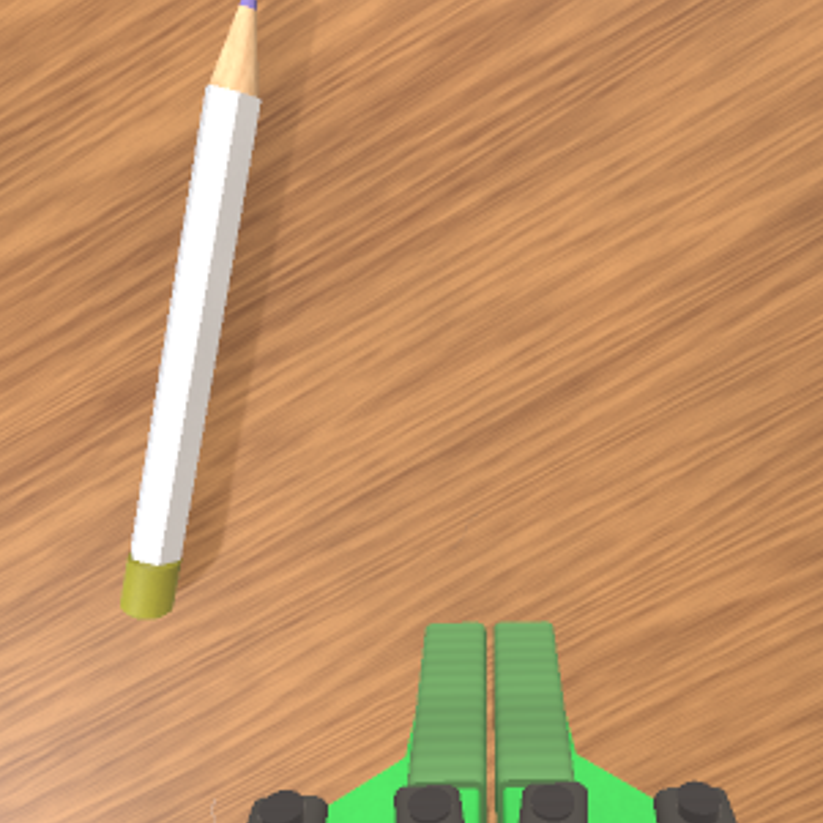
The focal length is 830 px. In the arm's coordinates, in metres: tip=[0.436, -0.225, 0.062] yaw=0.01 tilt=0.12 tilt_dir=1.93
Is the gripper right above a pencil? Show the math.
Pencil: pixel (195, 318)
Where the gripper would land: (499, 527)
Offset right in the image ≈ -0.059 m
Offset up in the image ≈ 0.047 m
Image right, in the arm's axes = (cos(yaw), sin(yaw)) = (cos(0.01), sin(0.01)) = (1.000, 0.010)
Image up, in the arm's axes = (-sin(yaw), cos(yaw)) = (-0.010, 1.000)
Move = offset right × image right + offset up × image up = -0.059 × (1.000, 0.010) + 0.047 × (-0.010, 1.000) = (-0.059, 0.046) m
Target = tip + move = (0.436, -0.225) + (-0.059, 0.046) = (0.377, -0.179) m
Length of the move = √((-0.059)² + 0.046²) = 0.075 m
Lined up (within 0.02 m)? 0.075 ≥ 0.02, so no
